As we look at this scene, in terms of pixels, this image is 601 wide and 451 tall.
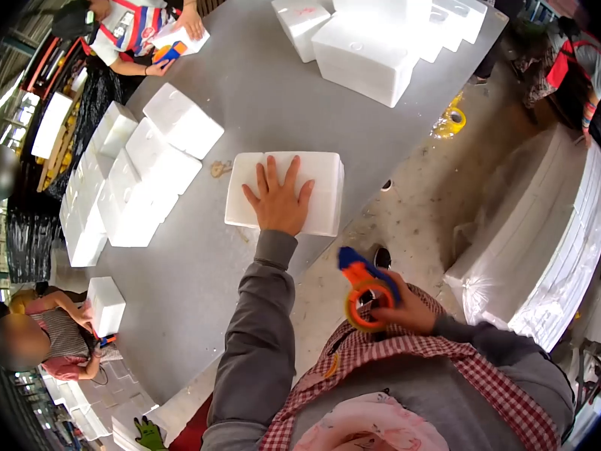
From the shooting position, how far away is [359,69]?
0.411 m

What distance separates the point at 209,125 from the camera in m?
0.553

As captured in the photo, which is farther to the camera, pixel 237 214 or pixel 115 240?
pixel 115 240

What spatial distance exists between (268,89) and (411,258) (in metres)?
1.081

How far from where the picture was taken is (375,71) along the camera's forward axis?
0.384 metres

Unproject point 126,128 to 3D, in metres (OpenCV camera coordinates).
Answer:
(-0.681, -0.376, 0.650)

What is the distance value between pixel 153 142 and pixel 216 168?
204 millimetres

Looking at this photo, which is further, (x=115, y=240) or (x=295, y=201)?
(x=115, y=240)

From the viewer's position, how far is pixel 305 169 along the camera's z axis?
41.1 centimetres

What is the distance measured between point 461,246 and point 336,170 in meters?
1.042

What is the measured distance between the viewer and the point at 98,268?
0.761 meters

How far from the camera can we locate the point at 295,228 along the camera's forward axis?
38.9 cm

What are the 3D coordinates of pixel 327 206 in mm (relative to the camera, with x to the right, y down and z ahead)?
(47, -32, 396)

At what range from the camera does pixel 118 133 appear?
2.099ft

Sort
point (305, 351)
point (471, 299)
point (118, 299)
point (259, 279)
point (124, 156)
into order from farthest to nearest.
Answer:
1. point (305, 351)
2. point (471, 299)
3. point (118, 299)
4. point (124, 156)
5. point (259, 279)

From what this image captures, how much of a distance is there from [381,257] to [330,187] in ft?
3.075

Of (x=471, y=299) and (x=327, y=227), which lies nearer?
(x=327, y=227)

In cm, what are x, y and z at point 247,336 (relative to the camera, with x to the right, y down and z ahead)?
(-7.7, 16.1, 29.9)

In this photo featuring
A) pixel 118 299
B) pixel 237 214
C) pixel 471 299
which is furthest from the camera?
pixel 471 299

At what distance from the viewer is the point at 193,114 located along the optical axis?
48.2 centimetres

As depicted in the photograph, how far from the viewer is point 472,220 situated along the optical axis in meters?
1.007

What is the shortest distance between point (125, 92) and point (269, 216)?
1.847 meters

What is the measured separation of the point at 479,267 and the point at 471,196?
426mm
